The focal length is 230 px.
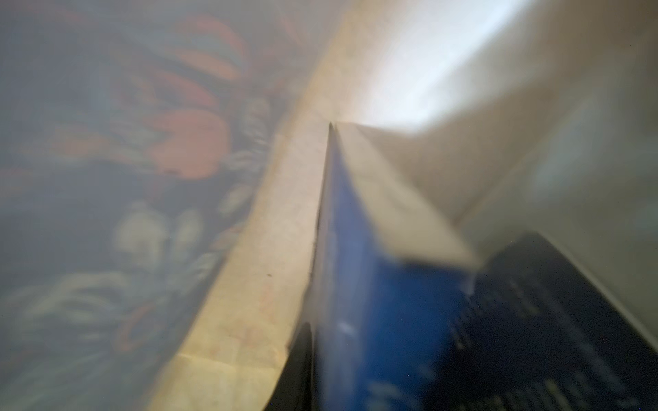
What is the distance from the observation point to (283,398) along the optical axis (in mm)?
60

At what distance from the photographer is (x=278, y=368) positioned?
0.481 feet

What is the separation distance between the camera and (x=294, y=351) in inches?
3.00

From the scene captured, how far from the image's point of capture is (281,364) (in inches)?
5.71

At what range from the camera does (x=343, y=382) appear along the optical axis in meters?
0.060

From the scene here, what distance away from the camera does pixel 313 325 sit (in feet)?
0.255

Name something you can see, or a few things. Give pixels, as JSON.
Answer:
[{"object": "blue book", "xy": [374, 285]}]
